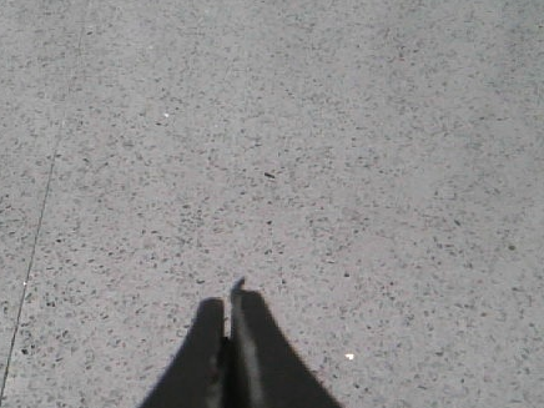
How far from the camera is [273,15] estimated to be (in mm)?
448

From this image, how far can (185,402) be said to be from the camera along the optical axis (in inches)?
3.10

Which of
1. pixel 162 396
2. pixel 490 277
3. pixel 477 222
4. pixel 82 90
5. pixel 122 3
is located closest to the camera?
pixel 162 396

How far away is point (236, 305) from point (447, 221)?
235mm

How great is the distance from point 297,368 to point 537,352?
0.737 ft

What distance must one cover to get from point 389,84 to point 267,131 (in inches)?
3.55

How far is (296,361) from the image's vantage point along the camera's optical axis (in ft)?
0.295

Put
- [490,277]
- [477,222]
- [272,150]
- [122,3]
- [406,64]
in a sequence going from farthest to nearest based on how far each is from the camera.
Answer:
[122,3]
[406,64]
[272,150]
[477,222]
[490,277]

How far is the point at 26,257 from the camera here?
0.300m

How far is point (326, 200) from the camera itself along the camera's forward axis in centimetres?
33.1

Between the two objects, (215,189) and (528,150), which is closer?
(215,189)

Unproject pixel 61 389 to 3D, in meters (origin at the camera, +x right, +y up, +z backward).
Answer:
(-0.088, -0.078, -0.258)

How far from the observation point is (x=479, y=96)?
39.1 centimetres

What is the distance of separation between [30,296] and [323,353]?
138mm

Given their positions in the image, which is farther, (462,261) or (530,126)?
(530,126)

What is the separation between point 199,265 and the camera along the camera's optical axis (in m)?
0.301

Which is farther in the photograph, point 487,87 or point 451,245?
point 487,87

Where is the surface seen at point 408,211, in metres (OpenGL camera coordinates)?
(0.071, -0.004, -0.328)

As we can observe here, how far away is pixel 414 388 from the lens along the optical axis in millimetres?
266

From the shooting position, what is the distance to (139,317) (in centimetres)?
28.1

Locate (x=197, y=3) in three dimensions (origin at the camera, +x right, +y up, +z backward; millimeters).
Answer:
(-56, 152, -456)

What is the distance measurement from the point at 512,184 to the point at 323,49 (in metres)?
0.153

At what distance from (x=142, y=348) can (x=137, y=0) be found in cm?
29.0
